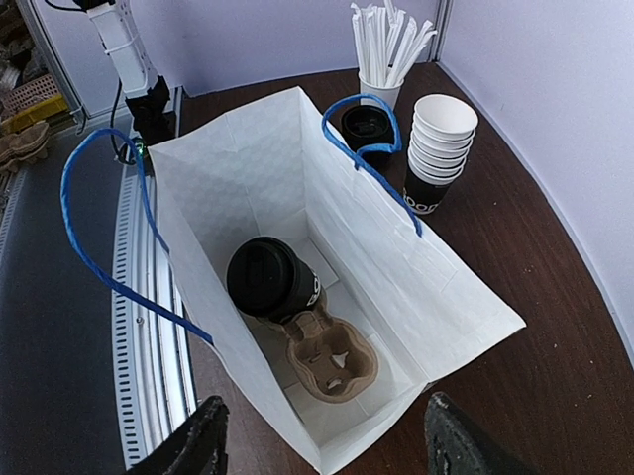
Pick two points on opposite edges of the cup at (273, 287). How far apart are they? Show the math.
Actual size: about 9.9 cm
Opposite edges: (237, 251), (298, 312)
Size in pixels = sqrt((298 - 237)^2 + (312 - 251)^2) = 86 px
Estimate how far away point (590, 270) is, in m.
0.507
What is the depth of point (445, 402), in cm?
8.2
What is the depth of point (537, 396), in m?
0.390
